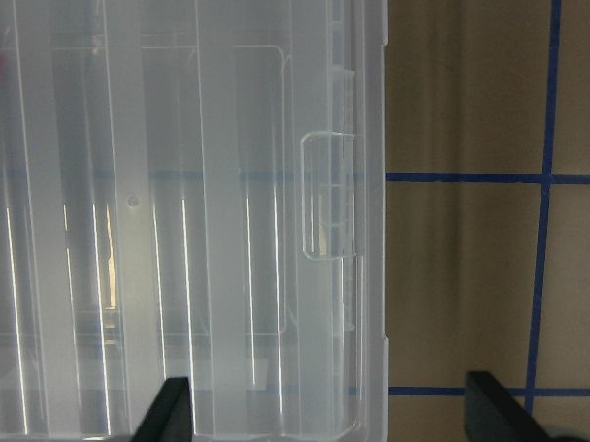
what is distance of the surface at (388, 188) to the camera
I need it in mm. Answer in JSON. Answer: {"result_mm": 484}
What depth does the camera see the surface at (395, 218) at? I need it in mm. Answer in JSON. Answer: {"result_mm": 487}
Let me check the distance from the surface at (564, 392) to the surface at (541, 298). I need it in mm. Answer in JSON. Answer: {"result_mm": 114}
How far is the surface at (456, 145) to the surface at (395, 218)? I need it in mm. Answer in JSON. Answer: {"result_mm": 100}
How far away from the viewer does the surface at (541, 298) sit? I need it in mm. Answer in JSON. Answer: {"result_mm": 496}
